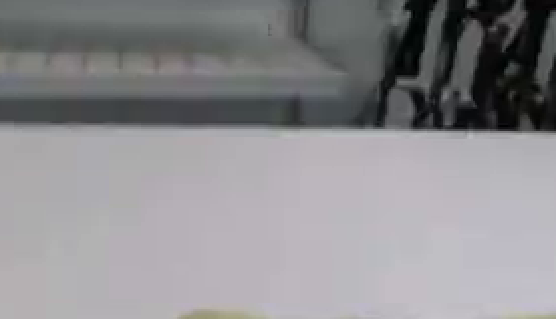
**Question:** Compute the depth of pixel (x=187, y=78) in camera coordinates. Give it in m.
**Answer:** 1.049 m

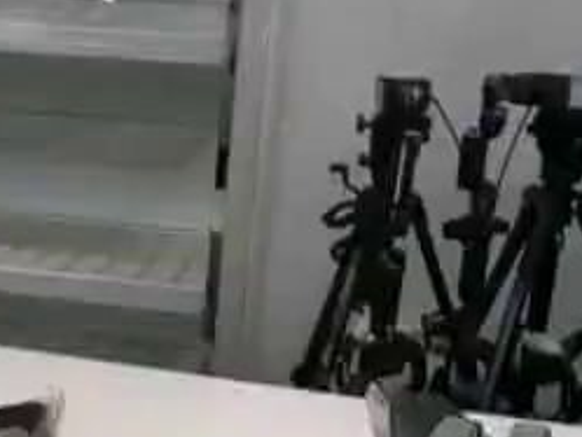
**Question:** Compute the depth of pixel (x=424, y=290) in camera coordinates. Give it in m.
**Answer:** 1.554 m

